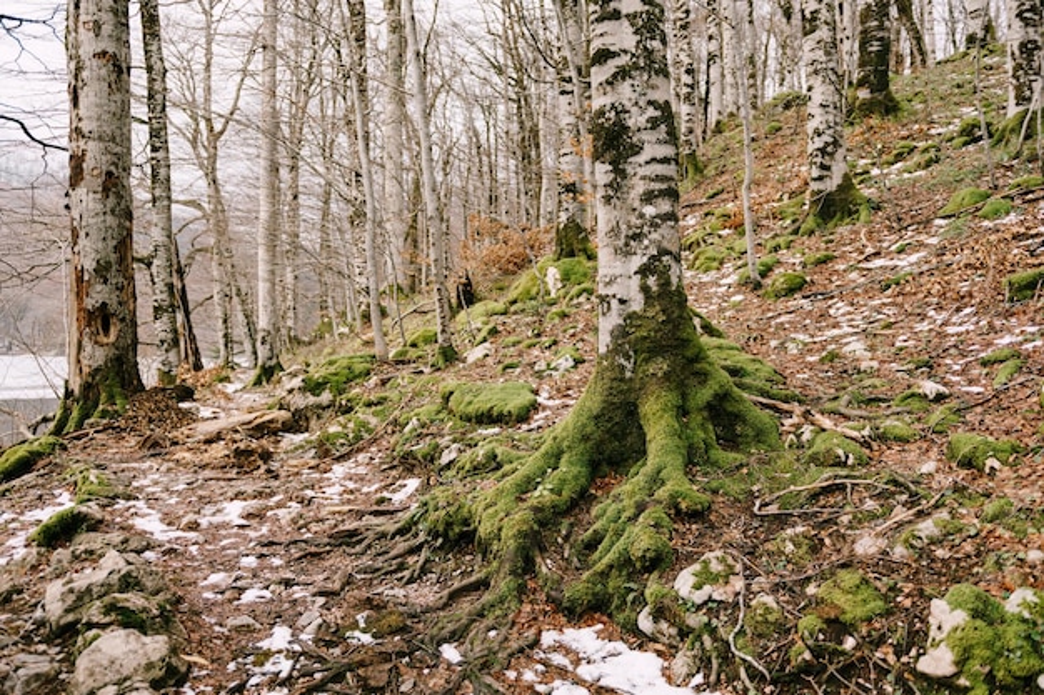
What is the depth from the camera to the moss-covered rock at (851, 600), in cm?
275.8
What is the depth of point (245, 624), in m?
3.574
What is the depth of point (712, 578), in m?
3.141
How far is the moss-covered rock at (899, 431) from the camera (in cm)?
402.3
